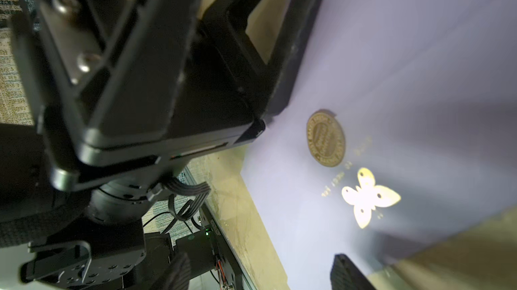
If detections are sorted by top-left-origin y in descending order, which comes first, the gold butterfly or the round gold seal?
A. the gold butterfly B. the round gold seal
A. the gold butterfly
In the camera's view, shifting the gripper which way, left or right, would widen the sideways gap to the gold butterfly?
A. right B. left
B. left
